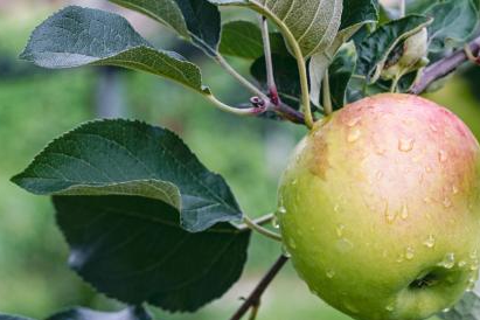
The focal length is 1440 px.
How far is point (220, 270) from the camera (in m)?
0.555
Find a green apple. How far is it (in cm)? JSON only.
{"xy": [387, 208], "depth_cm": 44.0}
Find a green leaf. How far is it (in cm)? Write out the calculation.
Pixel: (132, 169)
Opposite edges: (41, 153), (232, 195)
Size in the image = sqrt((232 - 41)^2 + (195 - 153)^2) = 196 px
Real size: about 6.7 cm
Depth = focal length * real size / size in the image = 1440 * 6.7 / 196 = 49.2 cm
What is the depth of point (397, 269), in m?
0.445
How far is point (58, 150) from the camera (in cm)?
47.6
